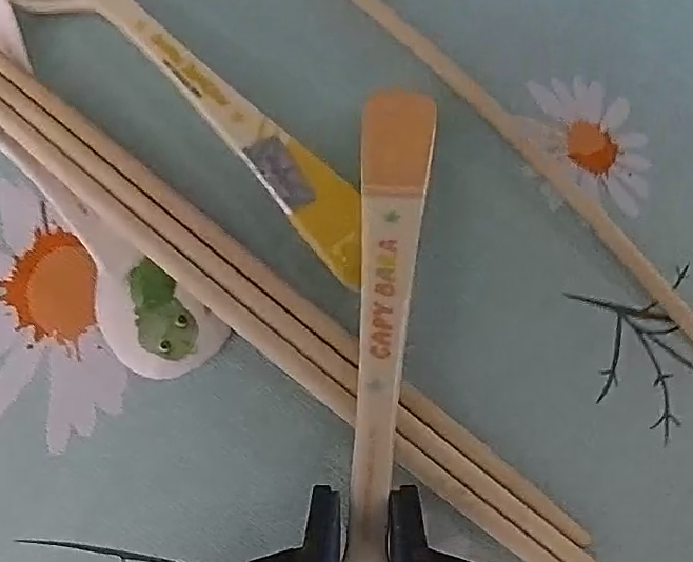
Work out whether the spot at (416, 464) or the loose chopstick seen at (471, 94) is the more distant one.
The loose chopstick seen at (471, 94).
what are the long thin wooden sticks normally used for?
They look like chopsticks, which are normally used for picking up food.
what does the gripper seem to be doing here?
It seems to be picking up or holding the utensil with the CAPY BARA print by its handle.
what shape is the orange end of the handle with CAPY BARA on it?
It's a flat, roughly rectangular tab with rounded corners.
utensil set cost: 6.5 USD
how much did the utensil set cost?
The utensil set cost 6.5 USD.
